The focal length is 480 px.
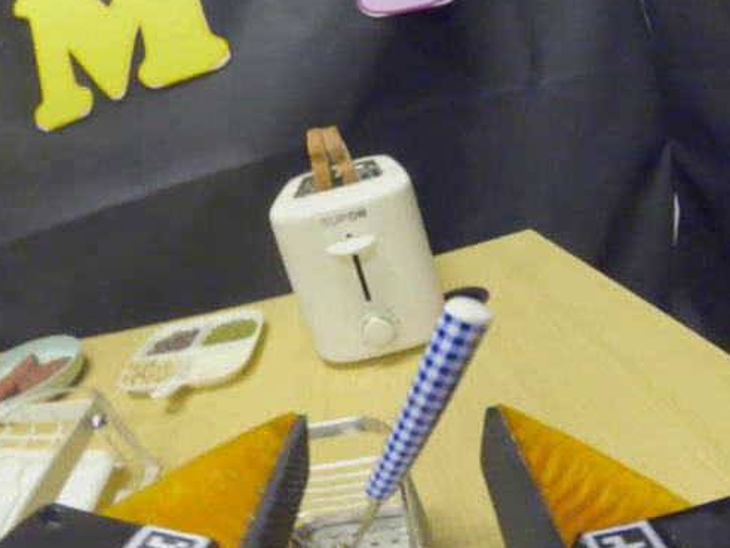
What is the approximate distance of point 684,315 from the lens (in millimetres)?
802

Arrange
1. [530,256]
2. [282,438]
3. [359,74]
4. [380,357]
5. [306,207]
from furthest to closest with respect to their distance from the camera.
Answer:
[359,74]
[530,256]
[380,357]
[306,207]
[282,438]

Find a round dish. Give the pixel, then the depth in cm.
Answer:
(22, 373), 50.4 cm

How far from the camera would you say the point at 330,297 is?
0.40 m

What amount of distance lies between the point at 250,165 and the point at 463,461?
0.56m

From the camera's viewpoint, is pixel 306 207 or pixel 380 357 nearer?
pixel 306 207

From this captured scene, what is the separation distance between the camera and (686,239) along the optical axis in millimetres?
741

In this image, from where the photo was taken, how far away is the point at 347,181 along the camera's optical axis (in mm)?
445

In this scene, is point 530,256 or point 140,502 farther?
point 530,256

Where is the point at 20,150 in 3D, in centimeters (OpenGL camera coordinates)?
(-58.1, 21.4, -61.4)

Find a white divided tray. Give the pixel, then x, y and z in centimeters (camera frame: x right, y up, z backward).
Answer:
[193, 346], at (-19.9, -10.0, -52.8)

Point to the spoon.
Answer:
(414, 415)

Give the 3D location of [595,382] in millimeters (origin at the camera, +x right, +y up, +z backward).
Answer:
(160, -92, -303)

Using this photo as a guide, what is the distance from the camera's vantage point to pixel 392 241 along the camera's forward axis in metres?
0.38

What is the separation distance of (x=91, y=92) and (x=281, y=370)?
1.883 ft

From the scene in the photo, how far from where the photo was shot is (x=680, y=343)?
0.30 metres

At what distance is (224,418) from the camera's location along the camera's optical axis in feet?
1.28

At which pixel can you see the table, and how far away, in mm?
[695, 428], 222 mm

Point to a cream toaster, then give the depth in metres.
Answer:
(356,263), 0.383 metres

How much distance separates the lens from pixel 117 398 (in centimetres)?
45.0

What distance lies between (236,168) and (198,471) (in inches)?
24.62

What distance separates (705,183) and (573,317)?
50.2 cm
